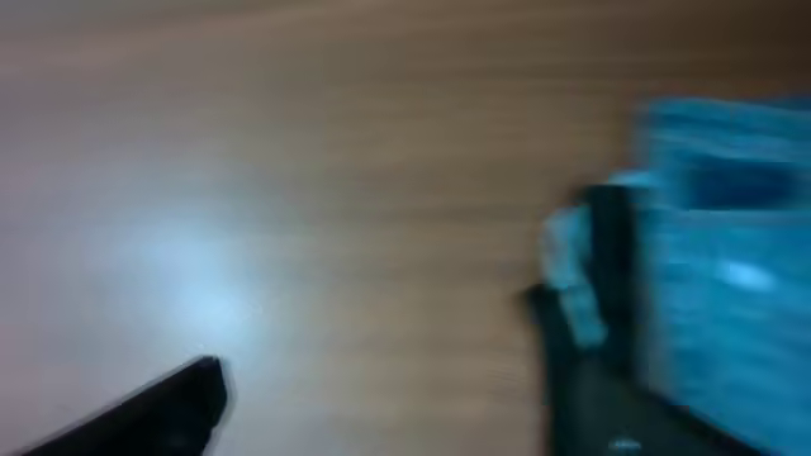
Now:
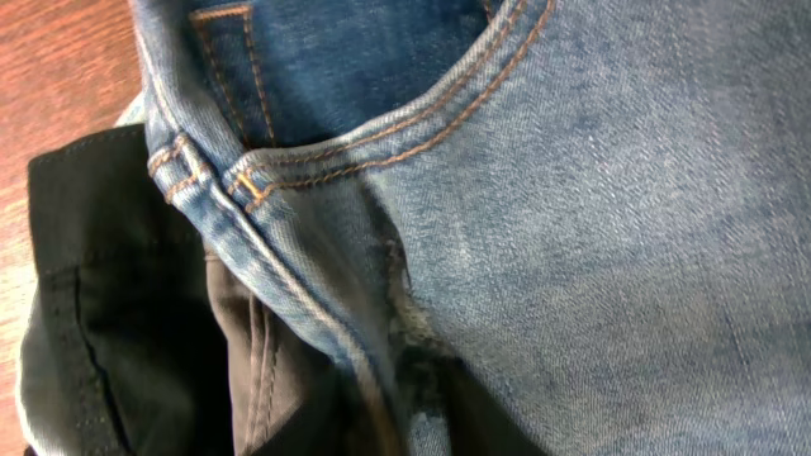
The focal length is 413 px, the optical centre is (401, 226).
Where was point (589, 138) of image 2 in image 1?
out of view
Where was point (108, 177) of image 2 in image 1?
[619, 199]
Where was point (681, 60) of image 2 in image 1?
out of view
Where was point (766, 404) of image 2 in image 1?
out of view
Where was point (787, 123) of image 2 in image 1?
out of view
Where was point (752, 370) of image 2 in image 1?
out of view
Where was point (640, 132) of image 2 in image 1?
out of view
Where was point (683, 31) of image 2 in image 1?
out of view
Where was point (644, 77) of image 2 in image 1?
out of view
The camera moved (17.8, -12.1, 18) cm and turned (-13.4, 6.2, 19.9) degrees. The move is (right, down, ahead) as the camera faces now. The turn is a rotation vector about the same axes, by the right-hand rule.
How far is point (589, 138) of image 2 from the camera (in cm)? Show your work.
Same point in image 1: out of view, so can't triangulate
Depth ≈ 8.4 cm
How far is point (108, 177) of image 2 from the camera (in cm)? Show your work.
Same point in image 1: (619, 199)
Lens distortion: small
Without the rotation = (619, 199) rotated by (13.4, -6.2, -19.9) degrees = (538, 37)
Shift in x = 538 - 108 = 430 px
Pixels from centre = 538 - 401 = 137 px
Depth = (focal length × move right - pixels from centre × move ahead) / shift = (413 × 17.8 - 137 × 18) / 430 = (7351.4 - 2466) / 430 = 4885.4 / 430 = 11.4 cm
